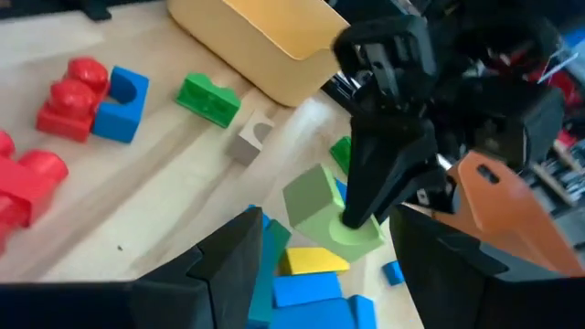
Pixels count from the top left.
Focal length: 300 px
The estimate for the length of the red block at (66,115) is 65 mm.
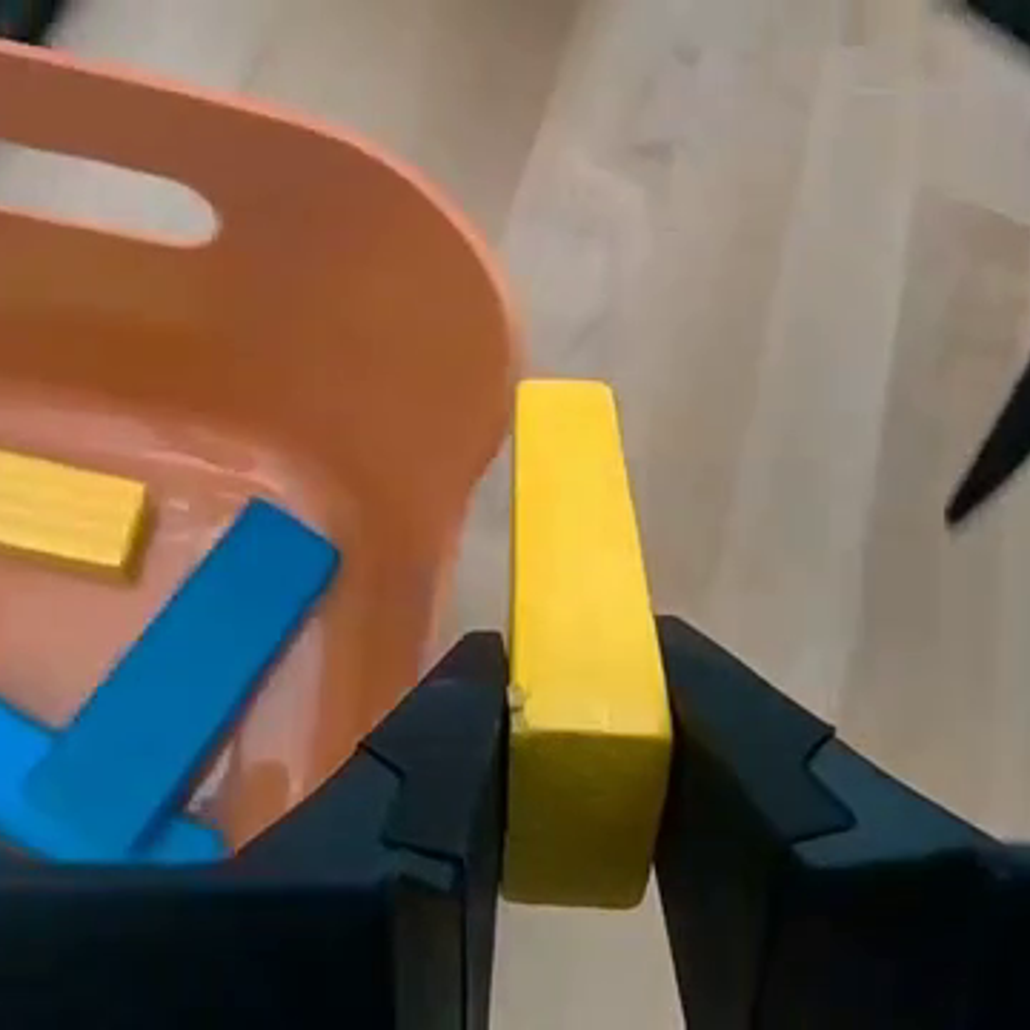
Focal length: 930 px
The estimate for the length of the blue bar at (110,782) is 87 mm.
